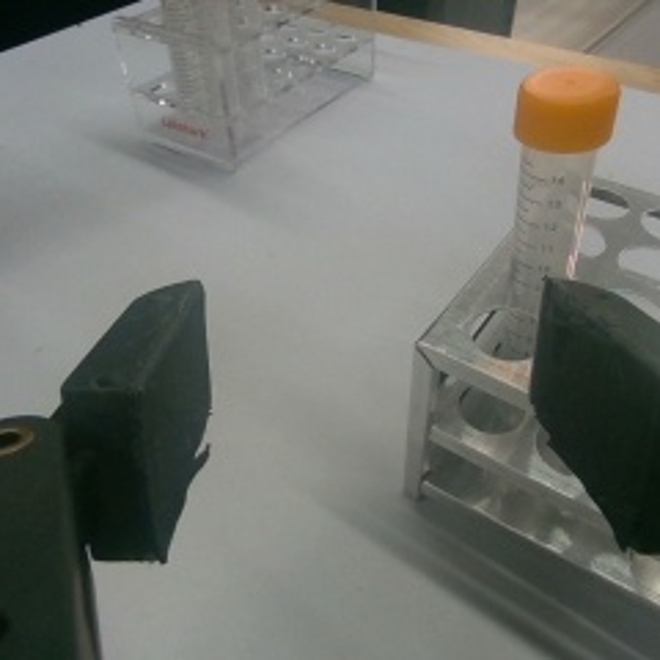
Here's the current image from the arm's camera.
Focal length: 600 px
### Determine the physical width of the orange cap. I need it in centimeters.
2.0 centimeters.

